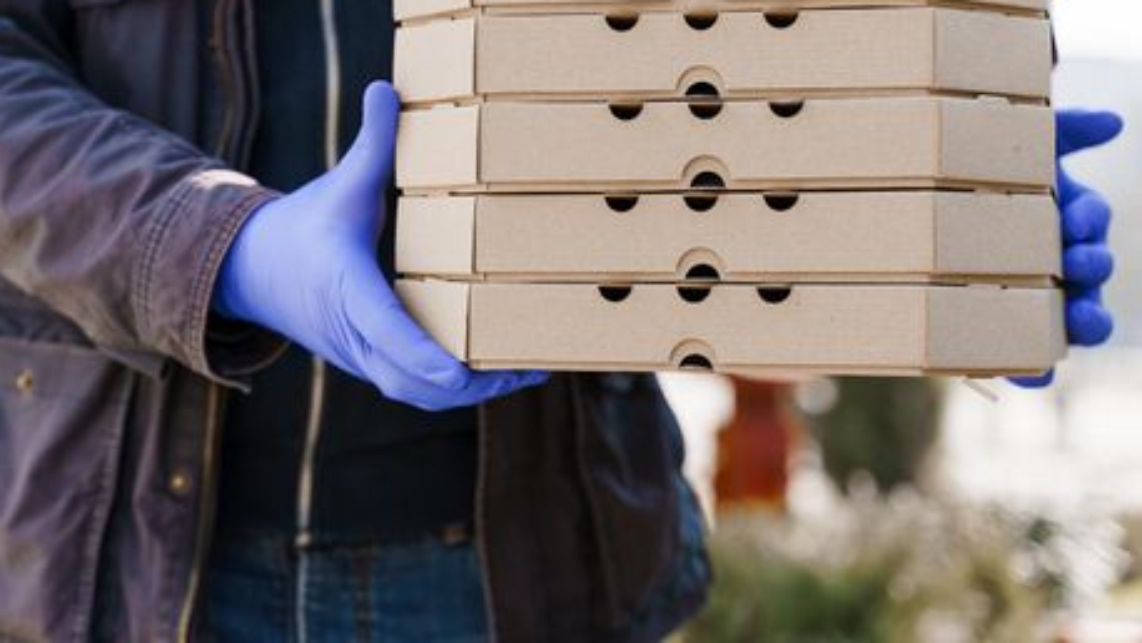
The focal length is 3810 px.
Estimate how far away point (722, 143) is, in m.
1.71
